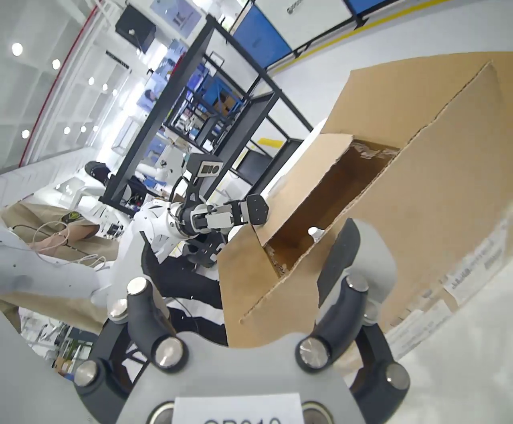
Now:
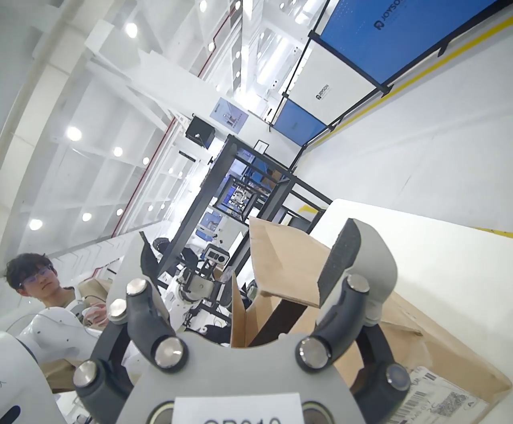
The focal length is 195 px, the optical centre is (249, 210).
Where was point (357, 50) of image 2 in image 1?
out of view
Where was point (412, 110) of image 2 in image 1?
[382, 49]
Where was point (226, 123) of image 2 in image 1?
[171, 20]
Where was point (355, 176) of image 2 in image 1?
[316, 110]
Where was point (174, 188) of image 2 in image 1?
[97, 106]
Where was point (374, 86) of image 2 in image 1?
[350, 15]
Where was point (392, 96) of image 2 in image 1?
[363, 30]
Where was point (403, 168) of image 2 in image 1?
hidden
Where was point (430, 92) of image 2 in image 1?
[402, 33]
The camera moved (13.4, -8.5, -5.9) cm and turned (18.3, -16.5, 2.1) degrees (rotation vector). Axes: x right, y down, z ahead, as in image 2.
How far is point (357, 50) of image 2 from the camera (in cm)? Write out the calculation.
Same point in image 1: out of view, so can't triangulate
Depth ≈ 197.1 cm
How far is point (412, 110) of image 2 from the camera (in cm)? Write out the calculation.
Same point in image 1: (382, 49)
Lens distortion: too large to triangulate
Depth ≈ 164.5 cm
